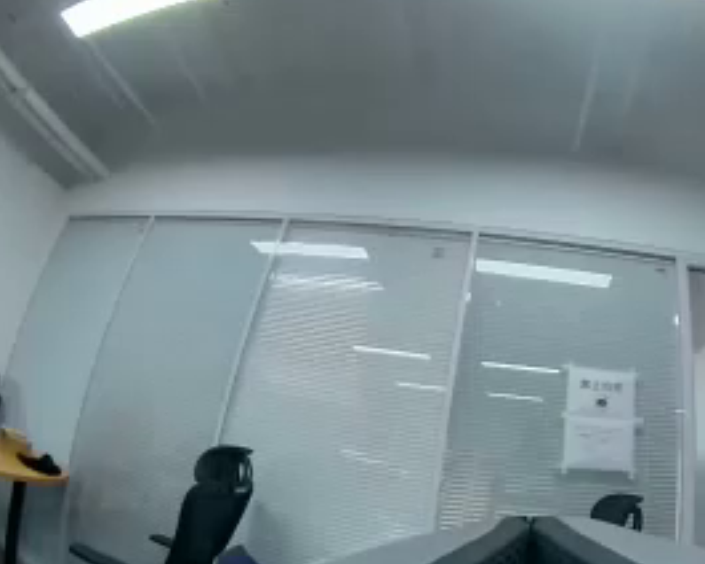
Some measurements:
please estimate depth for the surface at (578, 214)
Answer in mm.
1885
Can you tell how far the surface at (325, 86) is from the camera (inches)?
118.4
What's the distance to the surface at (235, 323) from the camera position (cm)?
230.4
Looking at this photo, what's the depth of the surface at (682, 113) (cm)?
194.6
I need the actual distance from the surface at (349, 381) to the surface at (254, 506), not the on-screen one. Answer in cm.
74.4
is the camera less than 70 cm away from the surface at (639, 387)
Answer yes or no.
No.
